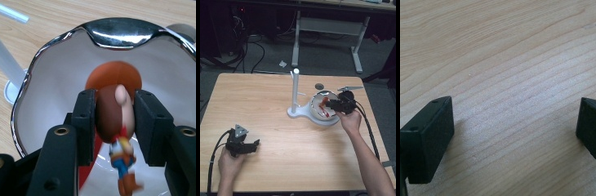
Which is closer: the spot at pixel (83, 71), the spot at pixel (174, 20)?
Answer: The spot at pixel (83, 71)
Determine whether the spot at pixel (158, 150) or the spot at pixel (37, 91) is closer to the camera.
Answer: The spot at pixel (158, 150)
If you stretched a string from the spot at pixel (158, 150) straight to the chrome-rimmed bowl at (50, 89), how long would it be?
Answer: Around 0.105 m
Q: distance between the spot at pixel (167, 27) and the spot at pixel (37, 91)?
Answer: Around 0.222 m
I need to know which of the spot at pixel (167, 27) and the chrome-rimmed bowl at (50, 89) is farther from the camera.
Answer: The spot at pixel (167, 27)
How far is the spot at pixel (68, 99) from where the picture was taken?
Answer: Around 0.172 m
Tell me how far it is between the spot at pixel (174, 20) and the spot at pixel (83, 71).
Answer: Around 0.190 m
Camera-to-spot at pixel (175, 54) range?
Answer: Around 0.112 m
